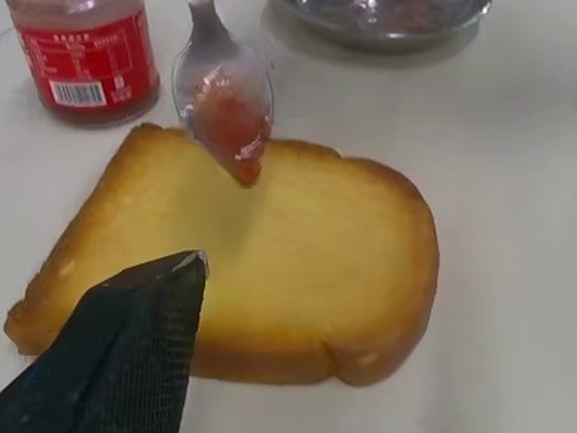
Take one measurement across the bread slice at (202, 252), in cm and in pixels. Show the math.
True size ~ 13.5 cm
Edges: (63, 235), (435, 282)
Size in pixels = sqrt((435 - 63)**2 + (282 - 235)**2) = 375 px
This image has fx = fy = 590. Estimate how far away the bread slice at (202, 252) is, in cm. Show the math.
Depth = focal length * true size / size in pixels = 590 * 13.5 / 375 = 21.2 cm
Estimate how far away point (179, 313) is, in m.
0.09
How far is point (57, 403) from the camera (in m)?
0.06
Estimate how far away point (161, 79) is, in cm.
31.5
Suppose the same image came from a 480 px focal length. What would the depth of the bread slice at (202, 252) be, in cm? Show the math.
Depth = focal length * true size / size in pixels = 480 * 13.5 / 375 = 17.3 cm
